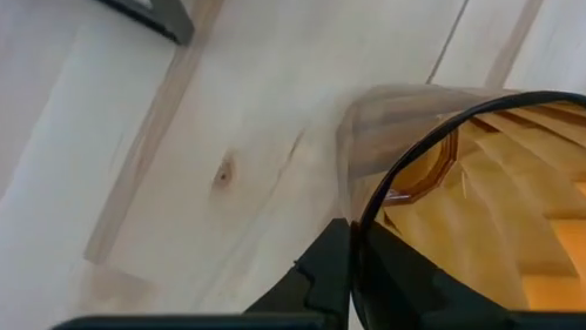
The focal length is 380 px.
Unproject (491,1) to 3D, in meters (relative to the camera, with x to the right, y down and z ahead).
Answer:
(0.117, -0.096, 0.217)

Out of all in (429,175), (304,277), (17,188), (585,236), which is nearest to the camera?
(304,277)

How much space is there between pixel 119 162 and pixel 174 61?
5.8 cm

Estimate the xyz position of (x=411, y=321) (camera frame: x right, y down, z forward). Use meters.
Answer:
(0.019, 0.025, 0.059)

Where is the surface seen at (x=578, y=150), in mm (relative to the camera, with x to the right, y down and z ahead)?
(85, -4, 108)

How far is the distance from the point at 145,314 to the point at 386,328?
7.03 inches

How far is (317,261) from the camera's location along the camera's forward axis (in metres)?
0.077

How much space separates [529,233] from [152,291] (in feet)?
0.595

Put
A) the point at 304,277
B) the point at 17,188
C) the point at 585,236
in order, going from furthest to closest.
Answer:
the point at 17,188 > the point at 585,236 > the point at 304,277

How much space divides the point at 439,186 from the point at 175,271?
14.3 centimetres

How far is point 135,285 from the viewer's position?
205 millimetres

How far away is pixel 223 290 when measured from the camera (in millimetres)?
211

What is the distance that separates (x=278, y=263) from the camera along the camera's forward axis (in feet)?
0.701

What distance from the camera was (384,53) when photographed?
0.211 metres

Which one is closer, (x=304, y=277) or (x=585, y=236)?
(x=304, y=277)

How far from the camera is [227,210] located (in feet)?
0.681

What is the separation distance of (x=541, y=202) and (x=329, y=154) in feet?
0.366

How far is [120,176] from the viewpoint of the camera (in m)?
0.199

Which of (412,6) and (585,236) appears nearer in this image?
(585,236)

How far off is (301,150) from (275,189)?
2.6 centimetres

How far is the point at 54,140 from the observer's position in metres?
0.194

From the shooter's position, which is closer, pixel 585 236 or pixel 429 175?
pixel 585 236

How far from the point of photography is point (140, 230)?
0.203 meters
